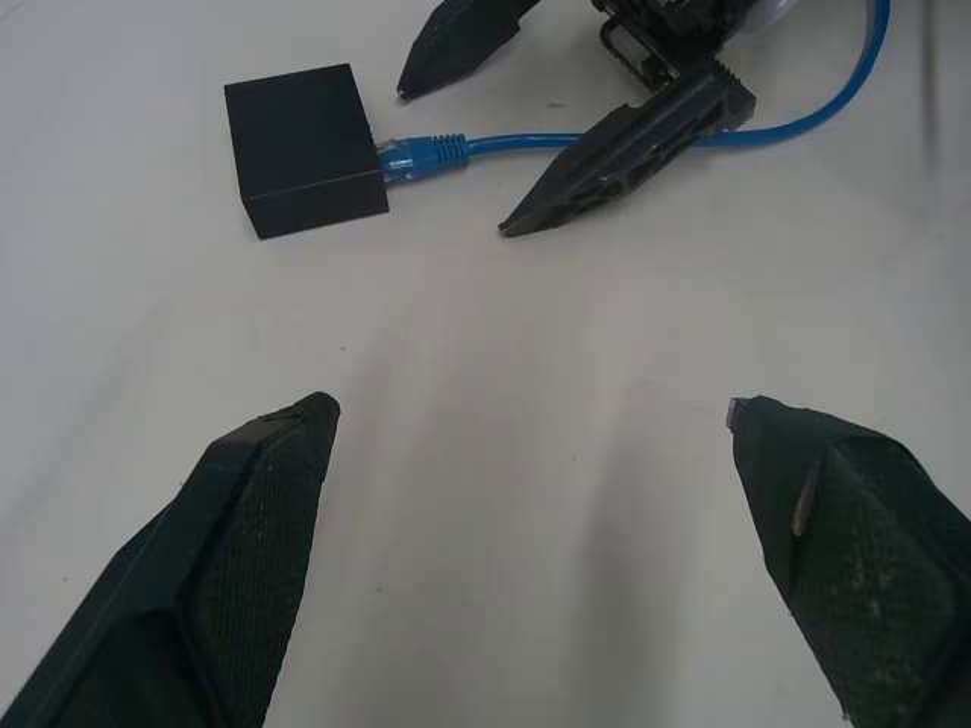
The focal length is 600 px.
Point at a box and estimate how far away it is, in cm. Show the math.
Location: (302, 149)
Edge pixels: (235, 164), (372, 137)
Apparent span = sqrt((372 - 235)^2 + (164 - 137)^2) = 140 px
Actual span: about 4.4 cm
Distance from the camera = focal length * actual span / apparent span = 600 * 4.4 / 140 = 18.9 cm
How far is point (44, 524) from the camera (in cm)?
15.0
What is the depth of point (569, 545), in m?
0.150
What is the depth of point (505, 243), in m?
0.194
